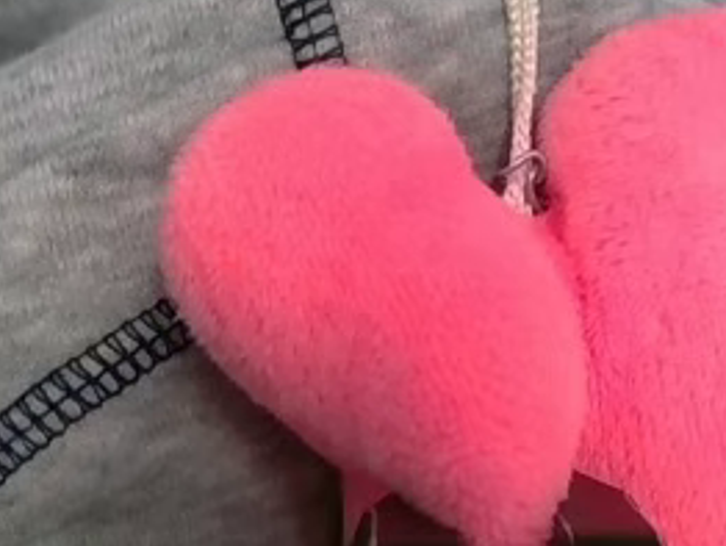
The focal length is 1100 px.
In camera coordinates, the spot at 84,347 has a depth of 101 millimeters.
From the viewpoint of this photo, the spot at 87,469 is 98 millimeters away.
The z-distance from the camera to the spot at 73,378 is 100 millimeters.
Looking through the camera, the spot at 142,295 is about 104 millimeters away.
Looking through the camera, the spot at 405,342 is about 84 millimeters away.
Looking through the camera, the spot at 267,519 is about 99 millimeters away.
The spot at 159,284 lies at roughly 104 millimeters from the camera.
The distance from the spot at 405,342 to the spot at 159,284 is 31 millimeters.
